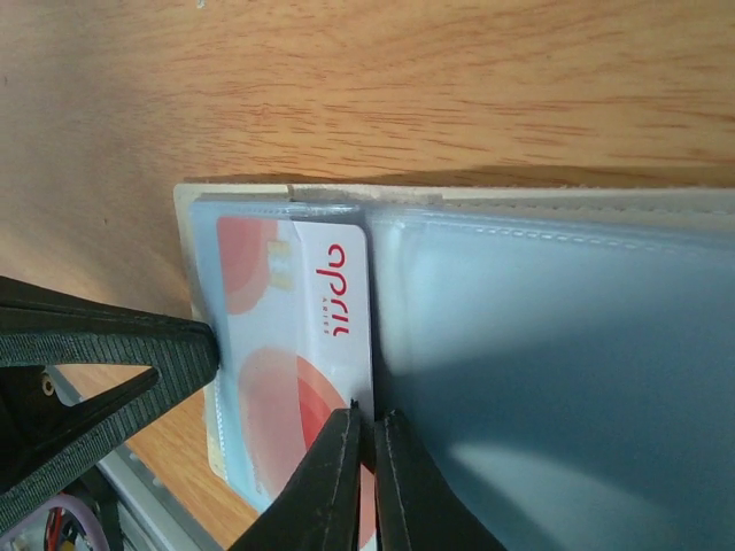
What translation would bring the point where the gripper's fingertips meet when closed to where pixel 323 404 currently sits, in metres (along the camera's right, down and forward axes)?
(-0.010, -0.004, 0.008)

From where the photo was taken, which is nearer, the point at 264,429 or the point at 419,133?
the point at 419,133

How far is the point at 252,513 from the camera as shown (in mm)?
163

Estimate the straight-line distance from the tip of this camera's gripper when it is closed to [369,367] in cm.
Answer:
1.6

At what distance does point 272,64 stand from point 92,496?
0.283 meters

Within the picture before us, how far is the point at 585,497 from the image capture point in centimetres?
6.8

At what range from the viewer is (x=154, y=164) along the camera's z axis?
153 millimetres

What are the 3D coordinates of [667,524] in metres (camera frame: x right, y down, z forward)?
(0.041, 0.034, 0.061)

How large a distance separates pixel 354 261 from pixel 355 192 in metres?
0.018

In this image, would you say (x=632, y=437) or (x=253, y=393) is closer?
(x=632, y=437)

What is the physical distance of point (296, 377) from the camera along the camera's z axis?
10.8 centimetres

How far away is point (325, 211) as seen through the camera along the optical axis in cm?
9.8

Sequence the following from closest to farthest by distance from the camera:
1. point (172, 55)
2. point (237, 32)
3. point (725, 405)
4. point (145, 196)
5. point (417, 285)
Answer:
1. point (725, 405)
2. point (417, 285)
3. point (237, 32)
4. point (172, 55)
5. point (145, 196)

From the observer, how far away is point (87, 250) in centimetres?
21.6

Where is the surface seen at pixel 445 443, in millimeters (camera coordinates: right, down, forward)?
(15, 32, 84)

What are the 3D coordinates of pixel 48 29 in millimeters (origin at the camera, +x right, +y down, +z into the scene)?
(-134, -103, 190)

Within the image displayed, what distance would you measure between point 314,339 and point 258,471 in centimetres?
5.9

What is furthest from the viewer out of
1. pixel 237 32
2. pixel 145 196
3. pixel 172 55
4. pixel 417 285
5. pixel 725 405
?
pixel 145 196

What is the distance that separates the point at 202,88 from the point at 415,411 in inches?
4.06

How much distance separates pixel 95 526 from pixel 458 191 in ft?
1.035

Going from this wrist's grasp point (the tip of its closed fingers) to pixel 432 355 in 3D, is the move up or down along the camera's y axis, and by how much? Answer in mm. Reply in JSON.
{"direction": "up", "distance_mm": 19}

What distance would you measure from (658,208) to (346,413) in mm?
63

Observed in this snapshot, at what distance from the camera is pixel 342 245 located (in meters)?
0.089

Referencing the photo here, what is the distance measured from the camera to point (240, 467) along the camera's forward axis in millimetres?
142

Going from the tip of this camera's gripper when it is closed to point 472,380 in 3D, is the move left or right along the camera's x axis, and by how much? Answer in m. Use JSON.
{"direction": "right", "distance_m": 0.018}

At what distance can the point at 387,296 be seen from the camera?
0.086 m

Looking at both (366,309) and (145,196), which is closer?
(366,309)
